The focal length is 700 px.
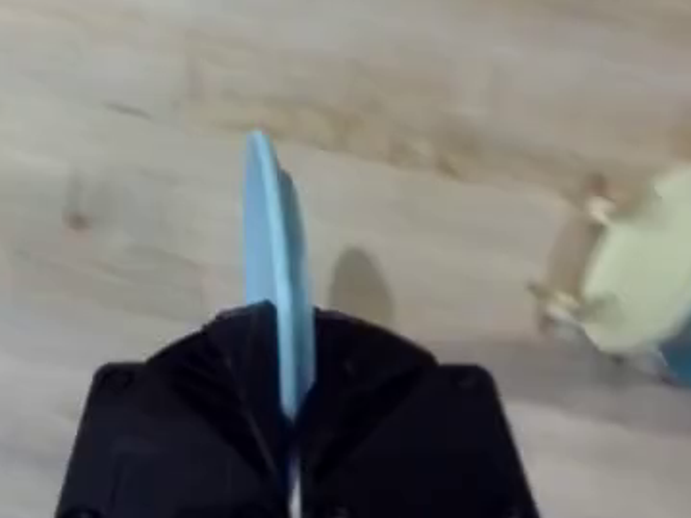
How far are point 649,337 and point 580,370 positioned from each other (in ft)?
0.306

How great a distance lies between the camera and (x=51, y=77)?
1.581 feet

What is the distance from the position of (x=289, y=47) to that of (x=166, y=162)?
0.118 meters

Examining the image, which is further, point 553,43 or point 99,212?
point 553,43

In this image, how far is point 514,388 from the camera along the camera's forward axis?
1.517 feet

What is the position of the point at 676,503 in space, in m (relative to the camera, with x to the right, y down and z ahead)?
(0.206, 0.153, 0.457)

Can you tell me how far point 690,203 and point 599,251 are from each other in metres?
0.077

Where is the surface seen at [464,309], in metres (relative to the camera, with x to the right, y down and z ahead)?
(0.077, 0.033, 0.469)

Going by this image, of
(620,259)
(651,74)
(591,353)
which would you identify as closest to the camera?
(620,259)

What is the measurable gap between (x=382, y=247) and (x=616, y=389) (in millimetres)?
175

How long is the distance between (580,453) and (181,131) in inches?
13.24

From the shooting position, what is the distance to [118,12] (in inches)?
19.36

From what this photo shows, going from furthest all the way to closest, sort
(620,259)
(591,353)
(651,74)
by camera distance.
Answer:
(651,74) → (591,353) → (620,259)

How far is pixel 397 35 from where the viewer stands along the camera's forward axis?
496mm

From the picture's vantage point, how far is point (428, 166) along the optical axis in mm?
482

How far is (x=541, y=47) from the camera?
1.635ft

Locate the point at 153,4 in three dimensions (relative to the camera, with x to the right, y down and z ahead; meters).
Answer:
(-0.137, -0.181, 0.493)

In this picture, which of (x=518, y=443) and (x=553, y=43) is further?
(x=553, y=43)

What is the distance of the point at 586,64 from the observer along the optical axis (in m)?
0.497

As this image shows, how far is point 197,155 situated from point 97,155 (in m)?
0.070

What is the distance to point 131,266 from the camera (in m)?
0.464

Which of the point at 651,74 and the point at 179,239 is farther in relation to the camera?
the point at 651,74

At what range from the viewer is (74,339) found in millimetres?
454
